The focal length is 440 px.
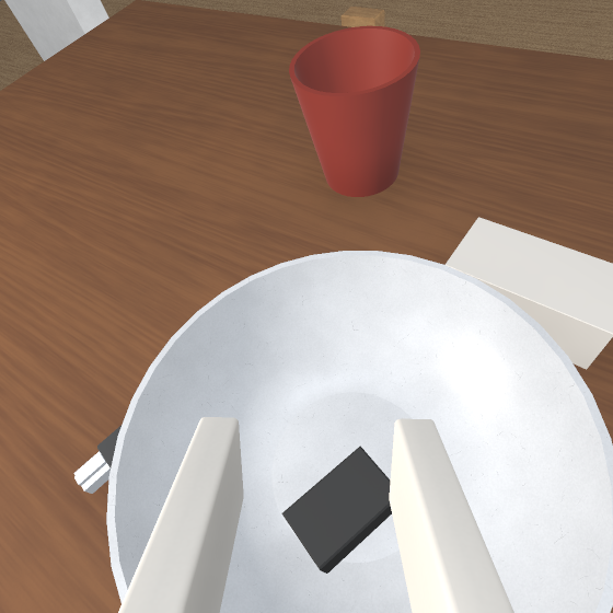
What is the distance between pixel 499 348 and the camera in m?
0.186

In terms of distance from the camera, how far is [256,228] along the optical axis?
11.68 inches

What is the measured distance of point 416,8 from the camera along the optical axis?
2.374 metres

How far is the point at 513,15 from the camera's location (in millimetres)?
2166

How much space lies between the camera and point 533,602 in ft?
0.459

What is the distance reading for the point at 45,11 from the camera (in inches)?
57.74

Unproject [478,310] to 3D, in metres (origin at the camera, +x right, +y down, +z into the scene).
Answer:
(0.074, 0.002, 0.189)

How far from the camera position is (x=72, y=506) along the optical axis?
212 mm

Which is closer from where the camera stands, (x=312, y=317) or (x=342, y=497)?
(x=342, y=497)

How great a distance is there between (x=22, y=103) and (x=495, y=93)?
18.01 inches

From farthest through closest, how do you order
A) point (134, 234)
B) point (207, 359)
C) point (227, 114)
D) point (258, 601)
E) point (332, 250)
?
point (227, 114) > point (134, 234) > point (332, 250) > point (207, 359) > point (258, 601)

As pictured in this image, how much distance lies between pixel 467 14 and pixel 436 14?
0.523 ft

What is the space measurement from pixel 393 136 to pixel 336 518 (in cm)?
20.7

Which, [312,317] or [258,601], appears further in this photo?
[312,317]

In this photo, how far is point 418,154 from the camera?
0.311 metres

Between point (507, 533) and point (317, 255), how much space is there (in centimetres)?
13.6

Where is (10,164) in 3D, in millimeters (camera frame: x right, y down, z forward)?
(-265, -127, 394)
